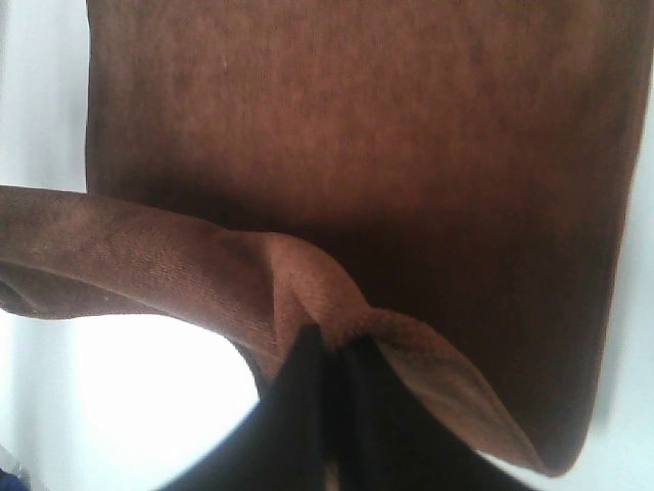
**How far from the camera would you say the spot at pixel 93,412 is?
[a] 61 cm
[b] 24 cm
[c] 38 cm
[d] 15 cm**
c

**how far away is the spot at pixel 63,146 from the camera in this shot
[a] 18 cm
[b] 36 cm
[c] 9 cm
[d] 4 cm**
b

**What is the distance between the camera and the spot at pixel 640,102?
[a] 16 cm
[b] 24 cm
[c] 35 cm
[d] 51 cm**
a

